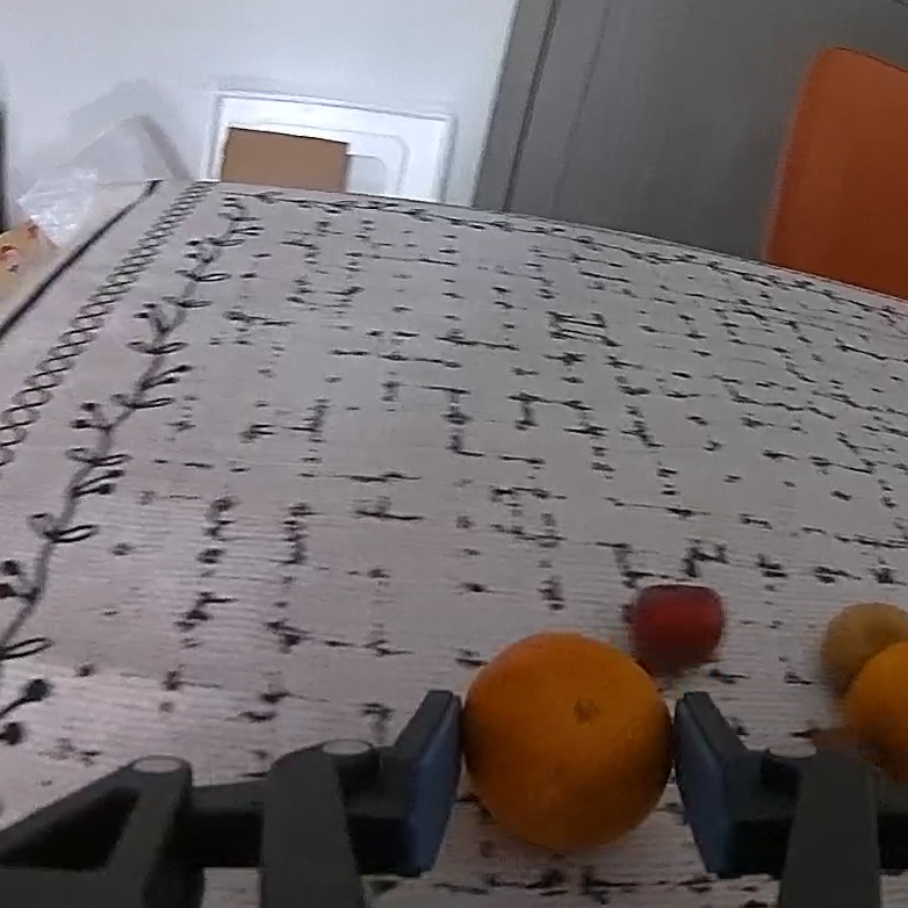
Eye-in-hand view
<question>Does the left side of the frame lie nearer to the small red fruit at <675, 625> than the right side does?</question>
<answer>no</answer>
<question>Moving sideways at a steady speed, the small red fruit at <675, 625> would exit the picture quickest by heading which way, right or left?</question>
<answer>right</answer>
